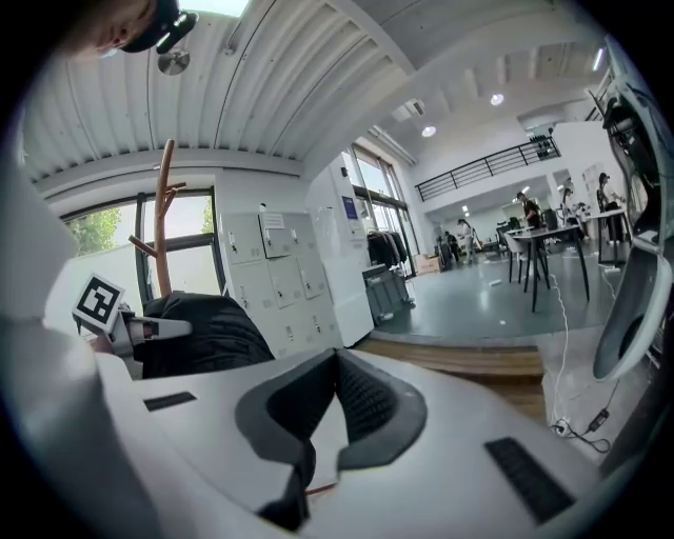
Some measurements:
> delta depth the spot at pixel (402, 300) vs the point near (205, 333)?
The spot at pixel (402, 300) sits 2.40 meters further back.
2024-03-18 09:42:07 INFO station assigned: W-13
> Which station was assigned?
W-13
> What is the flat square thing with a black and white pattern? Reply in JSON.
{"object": "fiducial marker"}
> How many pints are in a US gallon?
There are 8 pints in a US gallon.
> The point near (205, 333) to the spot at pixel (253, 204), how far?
About 1.90 meters apart.
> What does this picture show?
A fisheye view past a gripper's jaws of a bright, white-walled room with lockers, a wooden stand, windows, and people near tables in the background.
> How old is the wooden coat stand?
Can't tell from a photo.
